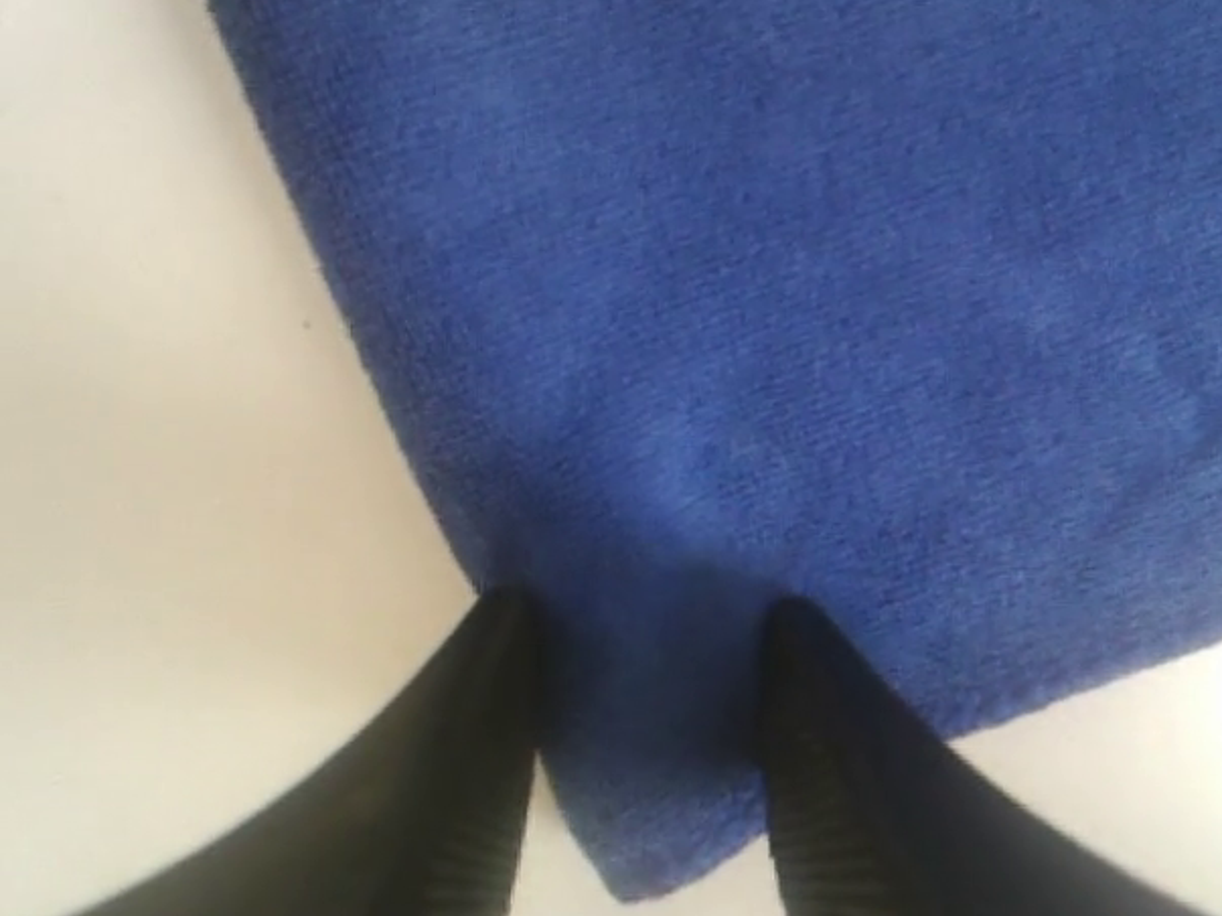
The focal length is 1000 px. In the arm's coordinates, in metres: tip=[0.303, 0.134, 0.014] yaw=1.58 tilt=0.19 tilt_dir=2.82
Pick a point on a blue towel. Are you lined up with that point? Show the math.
Blue towel: at (866, 288)
Going straight down, the gripper lands at: (642, 671)
Error right in the picture ≈ 0.024 m
Error up in the picture ≈ 0.046 m
Picture right, in the arm's axes = (cos(yaw), sin(yaw)) = (cos(1.58), sin(1.58)) = (-0.009, 1.000)
Picture up, in the arm's axes = (-sin(yaw), cos(yaw)) = (-1.000, -0.009)
Move = error right × picture right + error up × picture up = 0.024 × (-0.009, 1.000) + 0.046 × (-1.000, -0.009) = (-0.046, 0.024) m
Target = tip + move = (0.303, 0.134) + (-0.046, 0.024) = (0.257, 0.158) m
Length of the move = √((-0.046)² + 0.024²) = 0.052 m
Lined up (within 0.02 m)? 0.052 ≥ 0.02, so no
